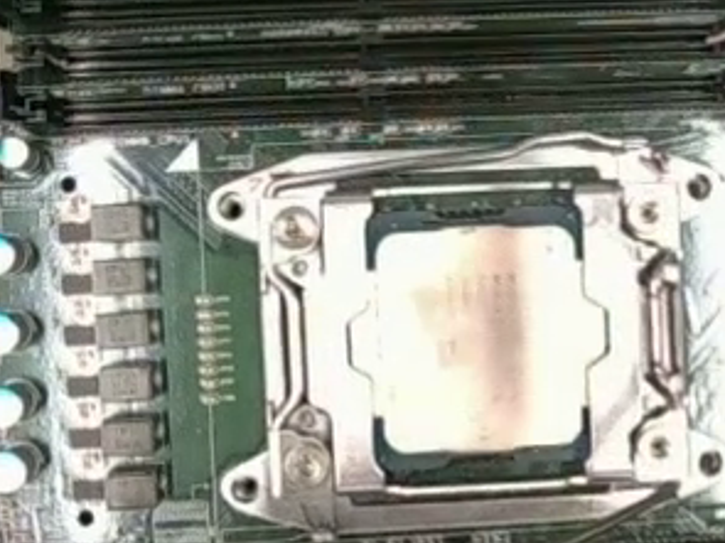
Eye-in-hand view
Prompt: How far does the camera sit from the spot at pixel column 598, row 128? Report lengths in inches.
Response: 7.7 inches

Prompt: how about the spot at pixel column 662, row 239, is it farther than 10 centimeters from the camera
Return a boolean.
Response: true

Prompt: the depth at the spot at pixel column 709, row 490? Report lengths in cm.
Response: 19.8 centimeters

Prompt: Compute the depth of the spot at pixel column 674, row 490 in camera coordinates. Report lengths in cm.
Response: 19.6 centimeters

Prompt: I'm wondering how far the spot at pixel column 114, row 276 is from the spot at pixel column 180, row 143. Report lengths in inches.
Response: 1.2 inches

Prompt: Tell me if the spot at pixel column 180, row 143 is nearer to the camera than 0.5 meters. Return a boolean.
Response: true

